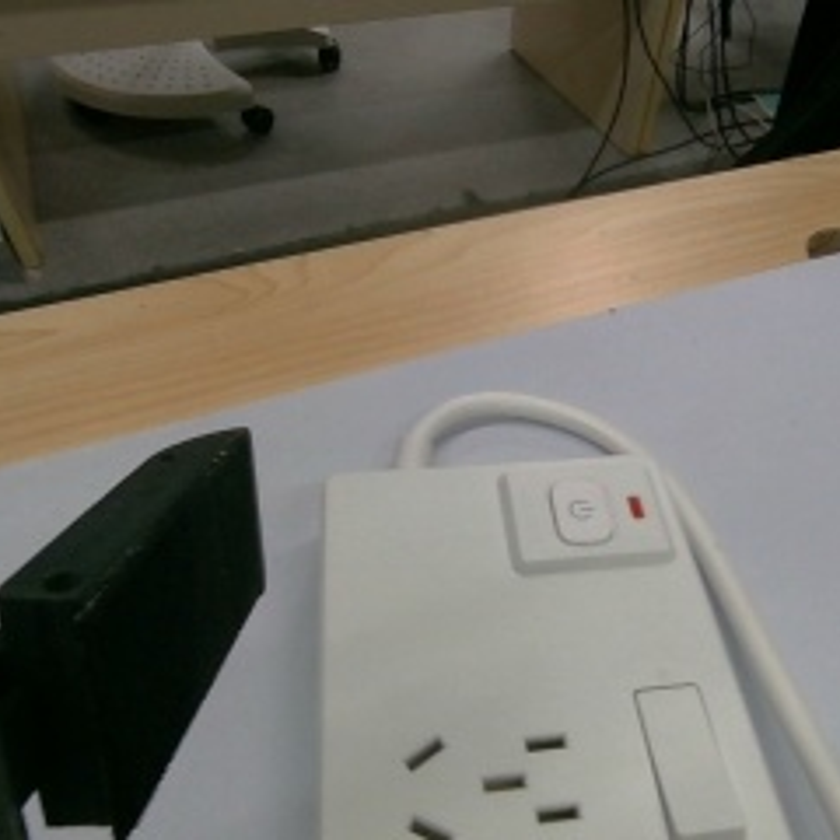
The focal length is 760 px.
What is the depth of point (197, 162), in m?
1.511
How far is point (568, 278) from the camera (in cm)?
31.9
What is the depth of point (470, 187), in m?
1.504
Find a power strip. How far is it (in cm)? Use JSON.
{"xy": [533, 715], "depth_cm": 14.8}
